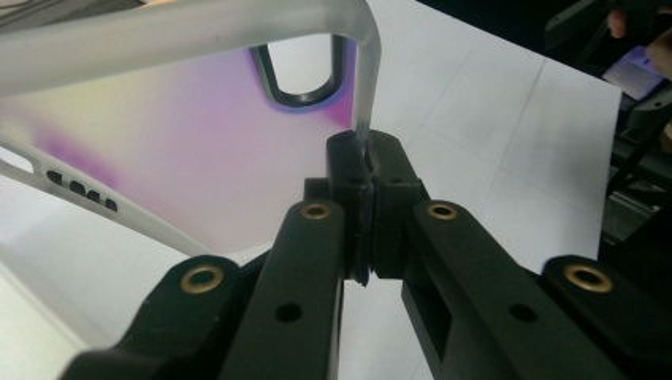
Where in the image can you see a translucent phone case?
[173, 143]

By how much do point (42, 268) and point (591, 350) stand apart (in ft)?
1.01

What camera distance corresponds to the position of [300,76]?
39.0cm

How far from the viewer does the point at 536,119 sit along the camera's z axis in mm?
409

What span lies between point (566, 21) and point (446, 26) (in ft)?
0.80

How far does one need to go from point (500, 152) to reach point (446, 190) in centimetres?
9.1

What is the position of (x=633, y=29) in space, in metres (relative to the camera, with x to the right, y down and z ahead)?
(0.231, -0.125, 0.266)

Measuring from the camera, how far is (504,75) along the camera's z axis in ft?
1.48

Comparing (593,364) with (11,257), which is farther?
(11,257)

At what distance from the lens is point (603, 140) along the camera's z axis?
40.6cm

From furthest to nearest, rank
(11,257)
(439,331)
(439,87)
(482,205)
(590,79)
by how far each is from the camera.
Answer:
(590,79)
(439,87)
(482,205)
(11,257)
(439,331)

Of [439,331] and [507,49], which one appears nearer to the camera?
[439,331]

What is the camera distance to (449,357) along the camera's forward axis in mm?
65

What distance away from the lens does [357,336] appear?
245mm

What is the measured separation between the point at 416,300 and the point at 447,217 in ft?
0.07

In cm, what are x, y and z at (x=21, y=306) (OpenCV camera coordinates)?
(-20.5, 7.6, 22.2)

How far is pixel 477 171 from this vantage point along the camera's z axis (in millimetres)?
350

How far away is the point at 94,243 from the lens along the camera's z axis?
25.4 cm
